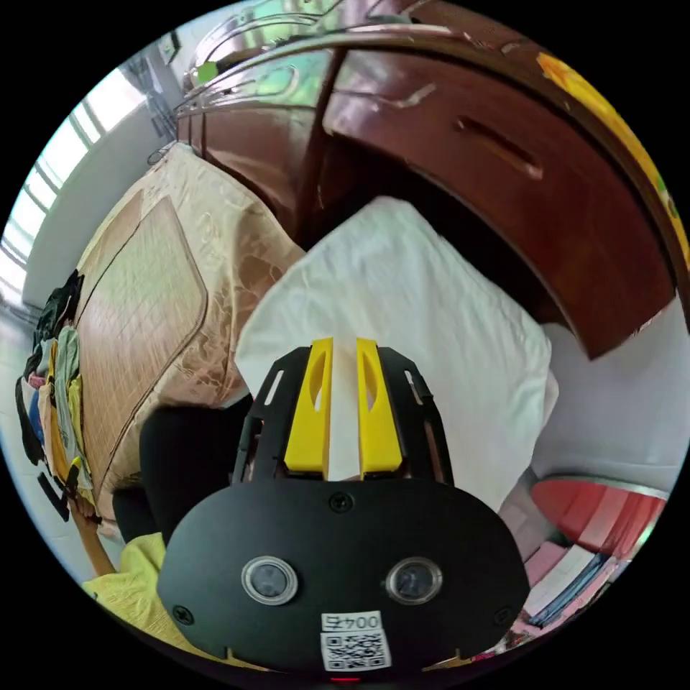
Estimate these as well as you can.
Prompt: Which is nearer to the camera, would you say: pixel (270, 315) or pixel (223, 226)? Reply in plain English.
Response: Going with pixel (270, 315).

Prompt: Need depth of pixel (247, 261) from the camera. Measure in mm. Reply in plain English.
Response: Its depth is about 264 mm.

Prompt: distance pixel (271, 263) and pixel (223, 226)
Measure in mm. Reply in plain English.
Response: Roughly 128 mm in a straight line.

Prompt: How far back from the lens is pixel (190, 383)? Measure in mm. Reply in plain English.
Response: The depth is 302 mm.

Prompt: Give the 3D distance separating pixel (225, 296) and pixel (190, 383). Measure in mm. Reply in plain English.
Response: They're about 174 mm apart.

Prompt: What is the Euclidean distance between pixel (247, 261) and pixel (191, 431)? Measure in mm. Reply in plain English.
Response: That's roughly 321 mm.

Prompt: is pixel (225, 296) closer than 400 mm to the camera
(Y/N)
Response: Y

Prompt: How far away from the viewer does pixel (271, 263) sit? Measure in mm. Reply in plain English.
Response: It's roughly 274 mm from the lens.

